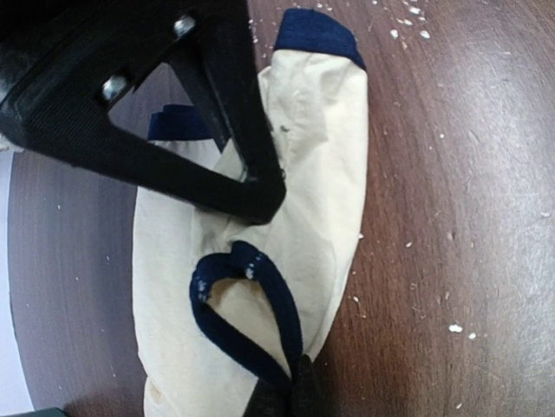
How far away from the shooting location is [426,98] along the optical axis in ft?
0.315

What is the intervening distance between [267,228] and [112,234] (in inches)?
4.98

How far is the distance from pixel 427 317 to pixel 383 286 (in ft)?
0.065

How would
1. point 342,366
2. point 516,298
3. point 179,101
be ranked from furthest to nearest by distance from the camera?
point 179,101 > point 342,366 > point 516,298

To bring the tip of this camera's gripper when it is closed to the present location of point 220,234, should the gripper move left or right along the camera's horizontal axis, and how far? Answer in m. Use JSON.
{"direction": "left", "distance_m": 0.029}

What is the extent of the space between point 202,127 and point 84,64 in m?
0.104

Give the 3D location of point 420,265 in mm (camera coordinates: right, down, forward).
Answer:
(47, 17, 93)

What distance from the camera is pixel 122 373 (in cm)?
16.0

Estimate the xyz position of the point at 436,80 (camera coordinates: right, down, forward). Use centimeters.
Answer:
(5.8, -5.3, 9.4)

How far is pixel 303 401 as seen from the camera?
0.211 feet

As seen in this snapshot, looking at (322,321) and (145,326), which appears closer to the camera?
(322,321)

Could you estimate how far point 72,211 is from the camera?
204mm

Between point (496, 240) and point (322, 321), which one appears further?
point (322, 321)

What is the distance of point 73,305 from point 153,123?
174mm

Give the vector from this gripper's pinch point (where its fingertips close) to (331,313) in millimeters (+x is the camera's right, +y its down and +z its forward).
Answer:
(16, -18, 10)

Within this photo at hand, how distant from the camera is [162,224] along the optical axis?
0.435ft

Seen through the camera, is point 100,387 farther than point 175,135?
Yes

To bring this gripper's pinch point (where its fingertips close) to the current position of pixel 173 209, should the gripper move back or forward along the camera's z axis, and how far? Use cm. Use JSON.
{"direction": "forward", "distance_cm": 3.8}

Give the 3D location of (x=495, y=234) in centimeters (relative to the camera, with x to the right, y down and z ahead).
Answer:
(7.2, 0.6, 8.2)

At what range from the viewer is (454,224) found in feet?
0.292

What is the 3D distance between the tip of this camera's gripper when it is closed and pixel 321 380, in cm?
2.1

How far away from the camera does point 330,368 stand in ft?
0.338

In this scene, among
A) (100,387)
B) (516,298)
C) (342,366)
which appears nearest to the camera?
(516,298)

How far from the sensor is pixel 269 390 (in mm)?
70

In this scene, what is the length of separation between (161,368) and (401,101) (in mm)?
166

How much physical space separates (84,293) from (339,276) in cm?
19.9

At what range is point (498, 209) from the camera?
0.270 feet
